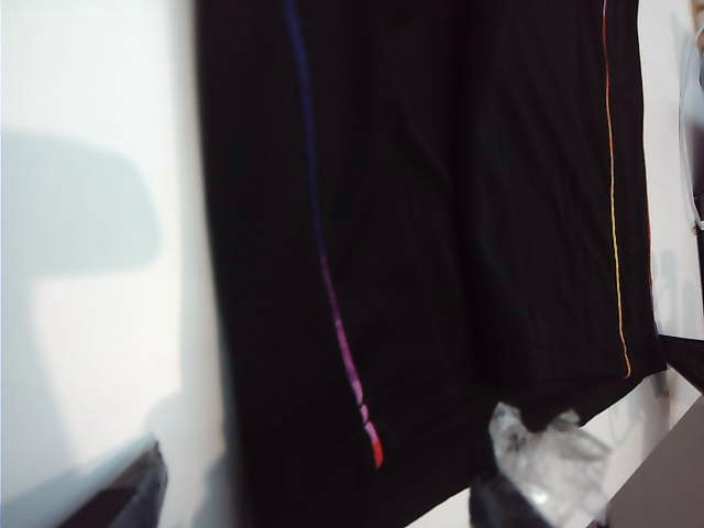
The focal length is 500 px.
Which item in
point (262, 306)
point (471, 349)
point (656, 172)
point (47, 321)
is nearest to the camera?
point (47, 321)

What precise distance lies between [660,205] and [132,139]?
0.495m

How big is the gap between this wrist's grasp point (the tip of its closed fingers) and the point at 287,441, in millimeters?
39

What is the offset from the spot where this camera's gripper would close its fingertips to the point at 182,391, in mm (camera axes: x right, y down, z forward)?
(-31, -10, 18)

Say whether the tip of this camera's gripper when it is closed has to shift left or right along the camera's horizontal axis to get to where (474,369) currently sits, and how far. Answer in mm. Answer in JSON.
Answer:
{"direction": "right", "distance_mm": 56}

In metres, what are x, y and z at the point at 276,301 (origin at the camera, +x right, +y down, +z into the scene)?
(-0.022, 0.010, 0.130)

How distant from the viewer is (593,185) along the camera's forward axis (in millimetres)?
322

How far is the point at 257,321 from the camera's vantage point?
126 mm

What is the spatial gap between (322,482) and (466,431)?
7.8 centimetres

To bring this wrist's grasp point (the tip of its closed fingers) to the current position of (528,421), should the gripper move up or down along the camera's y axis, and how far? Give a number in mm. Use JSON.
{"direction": "down", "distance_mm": 37}

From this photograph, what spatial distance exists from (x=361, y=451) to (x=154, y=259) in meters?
0.085

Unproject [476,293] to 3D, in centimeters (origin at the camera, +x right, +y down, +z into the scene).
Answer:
(4.7, 1.1, 20.2)

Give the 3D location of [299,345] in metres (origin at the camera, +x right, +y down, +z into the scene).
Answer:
(-0.017, 0.022, 0.135)

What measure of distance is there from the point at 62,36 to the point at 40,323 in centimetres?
5.6

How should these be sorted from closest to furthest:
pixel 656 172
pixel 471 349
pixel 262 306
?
pixel 262 306 < pixel 471 349 < pixel 656 172

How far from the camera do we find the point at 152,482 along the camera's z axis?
0.091 meters

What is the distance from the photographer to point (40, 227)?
0.309 ft

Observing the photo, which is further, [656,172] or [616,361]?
[656,172]

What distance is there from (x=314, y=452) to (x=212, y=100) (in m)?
0.095

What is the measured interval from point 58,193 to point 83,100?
20 mm

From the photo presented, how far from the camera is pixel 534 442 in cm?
24.7

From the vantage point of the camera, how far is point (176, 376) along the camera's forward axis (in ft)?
0.368

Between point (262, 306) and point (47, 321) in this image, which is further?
point (262, 306)

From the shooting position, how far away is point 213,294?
0.394ft

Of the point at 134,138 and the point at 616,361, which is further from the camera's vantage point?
the point at 616,361

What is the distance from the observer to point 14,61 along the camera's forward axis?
0.092m

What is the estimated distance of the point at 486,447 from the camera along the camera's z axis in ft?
0.692
